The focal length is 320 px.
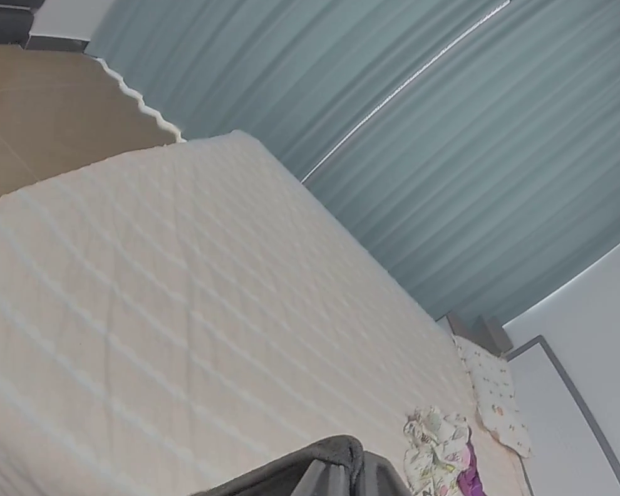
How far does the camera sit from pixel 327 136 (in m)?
1.77

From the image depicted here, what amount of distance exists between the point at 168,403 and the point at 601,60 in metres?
2.42

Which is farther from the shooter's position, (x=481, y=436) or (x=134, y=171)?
(x=481, y=436)

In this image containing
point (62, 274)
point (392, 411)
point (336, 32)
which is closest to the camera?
point (62, 274)

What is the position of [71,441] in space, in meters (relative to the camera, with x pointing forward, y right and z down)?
(0.288, -0.282, 0.209)

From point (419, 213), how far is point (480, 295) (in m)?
0.74

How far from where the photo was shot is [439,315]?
211.1 centimetres

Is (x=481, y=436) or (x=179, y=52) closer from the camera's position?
(x=481, y=436)

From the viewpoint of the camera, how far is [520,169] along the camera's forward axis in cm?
164.0

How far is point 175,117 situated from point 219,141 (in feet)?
3.10

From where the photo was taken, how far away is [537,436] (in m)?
1.22

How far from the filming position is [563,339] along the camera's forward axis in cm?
154.4

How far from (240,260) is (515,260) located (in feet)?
6.03

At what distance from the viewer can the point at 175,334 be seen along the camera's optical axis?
0.51 m

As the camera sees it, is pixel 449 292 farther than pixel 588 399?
Yes

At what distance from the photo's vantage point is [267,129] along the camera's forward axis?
5.986 feet

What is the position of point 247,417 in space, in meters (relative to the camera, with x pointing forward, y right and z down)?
(0.486, -0.109, 0.273)

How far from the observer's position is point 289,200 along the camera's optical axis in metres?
1.32

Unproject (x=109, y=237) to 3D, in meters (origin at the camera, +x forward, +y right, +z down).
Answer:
(0.537, -0.356, -0.027)

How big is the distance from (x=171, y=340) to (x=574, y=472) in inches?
66.45

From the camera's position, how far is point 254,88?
69.05 inches

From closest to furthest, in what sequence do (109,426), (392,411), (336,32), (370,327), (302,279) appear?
(109,426)
(392,411)
(302,279)
(370,327)
(336,32)

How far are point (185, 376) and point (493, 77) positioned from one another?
1.91 metres
